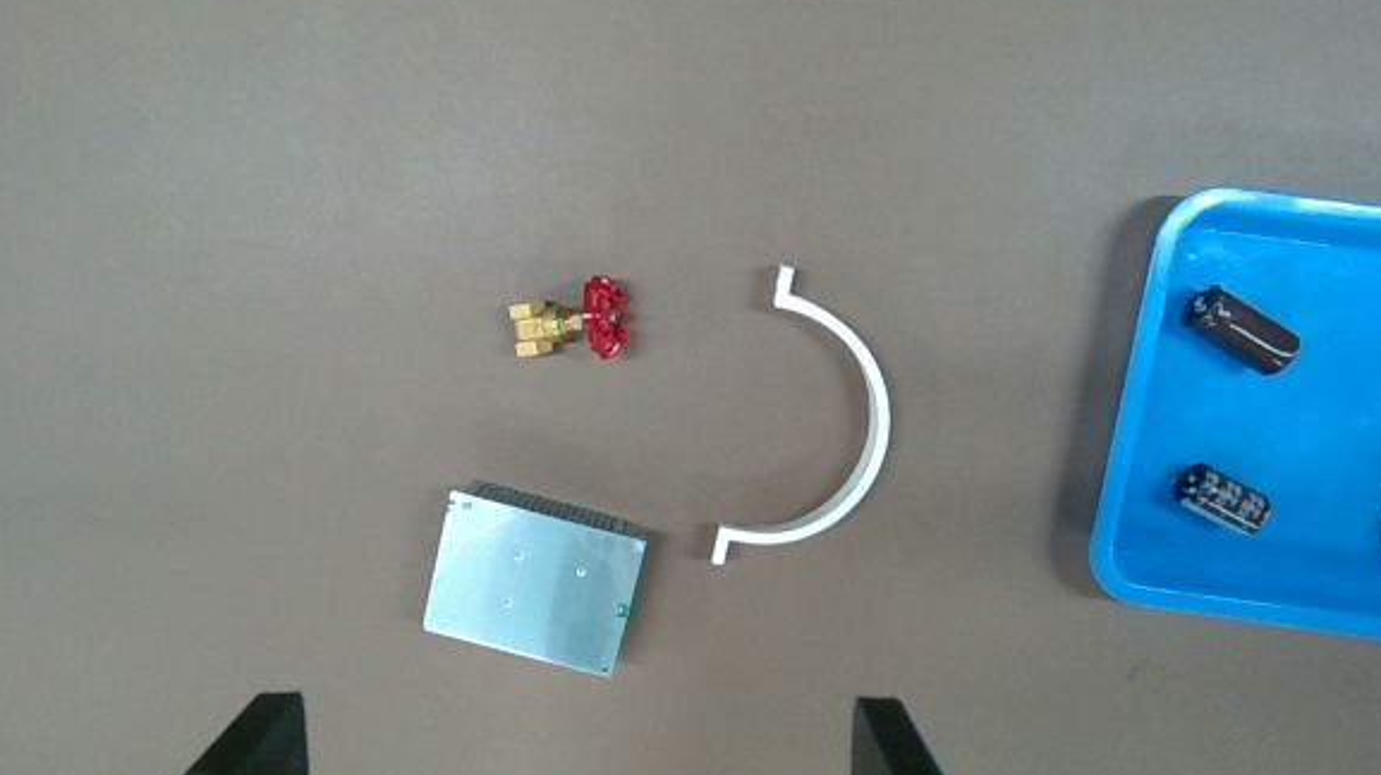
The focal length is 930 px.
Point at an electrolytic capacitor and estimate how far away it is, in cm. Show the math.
Position in the image: (1229, 321)
Edge pixels: (1193, 300), (1288, 360)
Apparent span = √((1288 - 1193)² + (360 - 300)²) = 112 px
True span ≈ 6.5 cm
Distance = focal length · true span / apparent span = 930 · 6.5 / 112 = 54.0 cm
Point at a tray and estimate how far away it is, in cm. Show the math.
Position in the image: (1303, 434)
Edge pixels: (1239, 617), (1294, 197)
Apparent span = √((1294 - 1239)² + (617 - 197)²) = 424 px
True span ≈ 26.2 cm
Distance = focal length · true span / apparent span = 930 · 26.2 / 424 = 57.5 cm
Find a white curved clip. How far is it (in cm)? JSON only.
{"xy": [786, 532], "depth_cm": 60.2}
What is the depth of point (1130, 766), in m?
0.637
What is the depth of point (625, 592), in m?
0.601
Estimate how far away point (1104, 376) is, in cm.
59.7
